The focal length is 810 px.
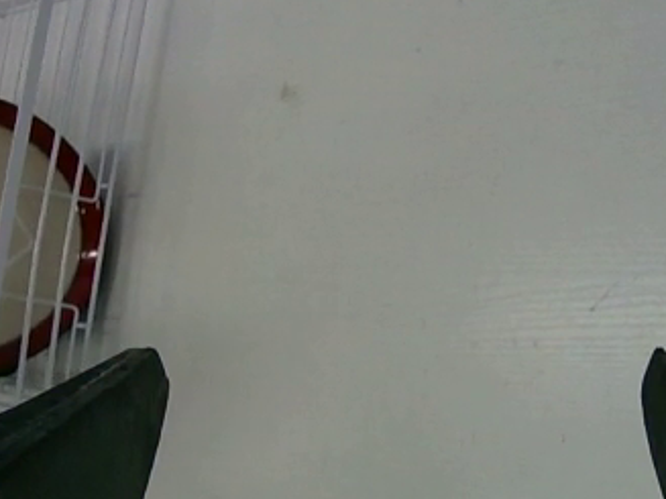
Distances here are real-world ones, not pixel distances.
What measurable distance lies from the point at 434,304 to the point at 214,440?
0.628ft

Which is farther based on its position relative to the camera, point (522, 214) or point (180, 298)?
point (180, 298)

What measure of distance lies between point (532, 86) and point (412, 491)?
240mm

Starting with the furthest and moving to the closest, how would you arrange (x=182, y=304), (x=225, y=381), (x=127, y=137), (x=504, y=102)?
1. (x=127, y=137)
2. (x=182, y=304)
3. (x=225, y=381)
4. (x=504, y=102)

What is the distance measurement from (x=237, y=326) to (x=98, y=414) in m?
0.438

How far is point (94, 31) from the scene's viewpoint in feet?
2.390

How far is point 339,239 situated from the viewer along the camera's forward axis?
517 millimetres

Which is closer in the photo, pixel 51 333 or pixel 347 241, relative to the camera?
pixel 347 241

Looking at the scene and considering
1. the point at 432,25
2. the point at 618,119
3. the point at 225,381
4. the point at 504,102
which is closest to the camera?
the point at 618,119

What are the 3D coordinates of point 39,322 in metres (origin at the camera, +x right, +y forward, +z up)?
(-0.218, 0.618, -0.055)

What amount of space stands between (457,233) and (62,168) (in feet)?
1.070

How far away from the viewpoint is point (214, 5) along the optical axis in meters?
0.636

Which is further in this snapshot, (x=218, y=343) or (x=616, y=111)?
(x=218, y=343)

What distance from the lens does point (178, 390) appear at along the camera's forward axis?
582 mm

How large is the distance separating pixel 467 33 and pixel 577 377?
21.8 cm

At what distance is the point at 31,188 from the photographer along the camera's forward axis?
24.02 inches

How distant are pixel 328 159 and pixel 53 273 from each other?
9.51 inches

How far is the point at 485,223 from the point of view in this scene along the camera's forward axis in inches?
17.85

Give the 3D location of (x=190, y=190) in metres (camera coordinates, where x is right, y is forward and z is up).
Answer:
(-0.106, 0.613, 0.044)

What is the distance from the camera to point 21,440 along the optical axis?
0.100 meters

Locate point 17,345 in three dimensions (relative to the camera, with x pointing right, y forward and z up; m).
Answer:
(-0.230, 0.606, -0.070)

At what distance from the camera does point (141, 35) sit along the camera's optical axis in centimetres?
68.6

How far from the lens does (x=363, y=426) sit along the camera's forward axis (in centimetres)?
47.9
